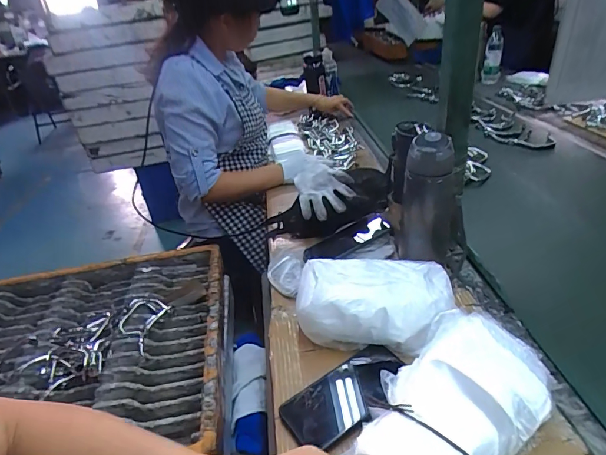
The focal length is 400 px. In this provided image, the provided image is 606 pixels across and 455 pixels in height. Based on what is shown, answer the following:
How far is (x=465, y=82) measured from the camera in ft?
1.934

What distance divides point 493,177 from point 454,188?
0.460 meters

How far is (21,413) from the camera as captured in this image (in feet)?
1.100

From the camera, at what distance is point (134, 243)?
2544 millimetres

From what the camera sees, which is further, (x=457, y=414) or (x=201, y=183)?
(x=201, y=183)

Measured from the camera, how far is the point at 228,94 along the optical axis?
0.986 meters

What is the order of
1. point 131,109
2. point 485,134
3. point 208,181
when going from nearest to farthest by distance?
point 208,181, point 485,134, point 131,109

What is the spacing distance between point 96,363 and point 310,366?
42.9 cm

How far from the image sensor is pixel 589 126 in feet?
3.726

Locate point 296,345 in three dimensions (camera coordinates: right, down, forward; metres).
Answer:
(-0.009, 0.172, 0.589)

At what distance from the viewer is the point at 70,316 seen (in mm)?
858

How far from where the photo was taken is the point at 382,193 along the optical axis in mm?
773

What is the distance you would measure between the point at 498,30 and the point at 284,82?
881 mm

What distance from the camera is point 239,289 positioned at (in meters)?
1.299

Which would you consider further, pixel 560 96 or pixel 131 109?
pixel 131 109

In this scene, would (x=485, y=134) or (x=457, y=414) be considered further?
(x=485, y=134)

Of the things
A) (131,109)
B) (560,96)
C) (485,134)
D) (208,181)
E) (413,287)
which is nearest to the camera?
(413,287)

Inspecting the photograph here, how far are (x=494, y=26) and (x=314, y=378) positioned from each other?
151.7 cm

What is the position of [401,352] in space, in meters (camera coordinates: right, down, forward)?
(0.133, 0.168, 0.543)

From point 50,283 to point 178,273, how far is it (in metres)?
0.299

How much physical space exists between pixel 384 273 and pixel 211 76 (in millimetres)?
670

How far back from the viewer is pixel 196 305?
865 millimetres

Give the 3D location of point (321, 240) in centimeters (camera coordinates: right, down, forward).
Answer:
(3.7, 2.6, 79.5)
